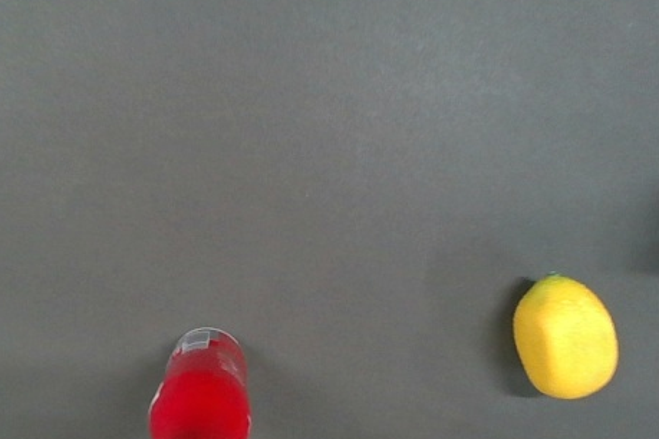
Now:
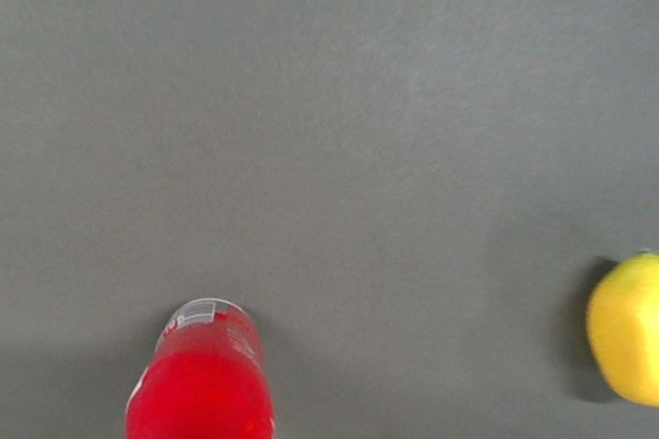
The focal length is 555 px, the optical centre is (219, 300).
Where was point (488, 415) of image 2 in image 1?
[436, 410]
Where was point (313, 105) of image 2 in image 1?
[281, 164]
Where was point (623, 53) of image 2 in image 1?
[529, 115]
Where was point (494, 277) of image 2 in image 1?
[435, 297]
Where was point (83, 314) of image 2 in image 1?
[101, 338]
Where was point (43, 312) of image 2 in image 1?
[68, 336]
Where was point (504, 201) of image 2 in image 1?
[440, 236]
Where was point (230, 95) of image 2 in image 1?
[214, 159]
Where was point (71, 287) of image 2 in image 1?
[90, 316]
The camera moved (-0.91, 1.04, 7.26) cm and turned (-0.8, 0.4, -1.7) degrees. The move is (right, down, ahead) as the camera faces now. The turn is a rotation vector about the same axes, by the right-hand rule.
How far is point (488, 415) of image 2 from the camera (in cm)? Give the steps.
Same point in image 1: (436, 410)
Lens distortion: small
Corrected for the turn = (436, 410) rotated by (0.8, -0.4, 1.7) degrees = (428, 408)
Parallax in x = 428 - 488 = -60 px
Pixels from centre = 428 - 219 = 209 px
Depth = (focal length × move right - pixels from centre × move ahead) / parallax = (555 × (-0.91) - 209 × 7.26) / (-60) = (-505.05 - 1517.34) / (-60) = -2022.39 / (-60) = 33.7 cm
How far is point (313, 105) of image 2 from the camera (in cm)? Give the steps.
Same point in image 1: (281, 164)
Lens distortion: small
Corrected for the turn = (281, 164) rotated by (0.8, -0.4, 1.7) degrees = (281, 158)
Parallax in y = 158 - 105 = 53 px
Pixels from centre = 158 - 300 = -142 px
Depth = (focal length × move down - pixels from centre × move ahead) / parallax = (555 × 1.04 - (-142) × 7.26) / 53 = (577.2 - (-1030.92)) / 53 = 1608.12 / 53 = 30.3 cm
